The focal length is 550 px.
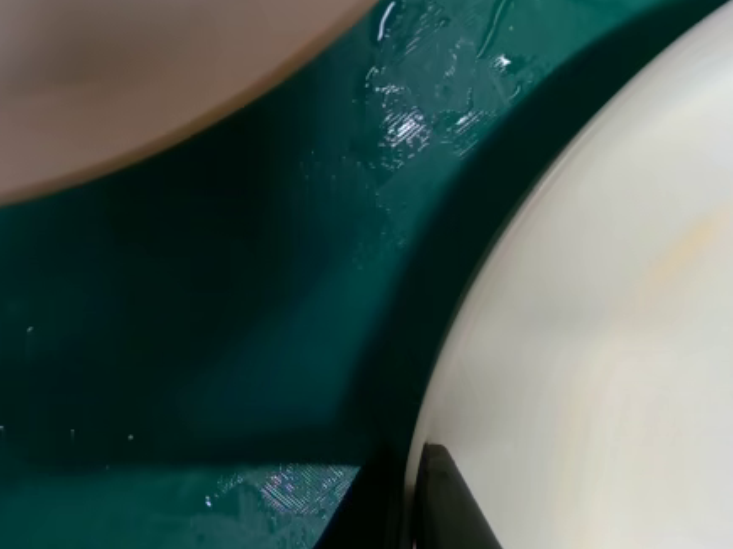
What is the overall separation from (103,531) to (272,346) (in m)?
0.05

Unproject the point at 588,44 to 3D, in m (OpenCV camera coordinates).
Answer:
(0.037, -0.039, 0.089)

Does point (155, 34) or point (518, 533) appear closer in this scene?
point (155, 34)

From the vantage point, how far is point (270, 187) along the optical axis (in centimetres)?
8.8

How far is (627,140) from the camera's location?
3.55 inches

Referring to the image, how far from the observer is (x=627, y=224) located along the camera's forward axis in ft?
0.31

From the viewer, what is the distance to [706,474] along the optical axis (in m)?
0.11

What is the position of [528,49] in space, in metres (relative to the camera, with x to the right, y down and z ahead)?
(0.026, -0.037, 0.087)

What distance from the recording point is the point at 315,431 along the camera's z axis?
99 mm

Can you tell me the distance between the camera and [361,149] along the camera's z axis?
0.09 meters

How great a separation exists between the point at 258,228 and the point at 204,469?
0.04 metres

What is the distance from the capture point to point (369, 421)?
0.10 m

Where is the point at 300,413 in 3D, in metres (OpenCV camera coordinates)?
(-0.011, 0.025, 0.098)

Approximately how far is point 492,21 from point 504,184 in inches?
1.02

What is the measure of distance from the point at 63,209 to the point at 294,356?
4.2 cm

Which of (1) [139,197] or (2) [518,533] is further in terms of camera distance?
(2) [518,533]

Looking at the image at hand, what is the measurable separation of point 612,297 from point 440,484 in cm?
4.8

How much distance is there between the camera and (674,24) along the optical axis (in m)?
0.09

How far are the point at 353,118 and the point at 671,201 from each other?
58 mm

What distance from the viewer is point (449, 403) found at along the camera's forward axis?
0.10m
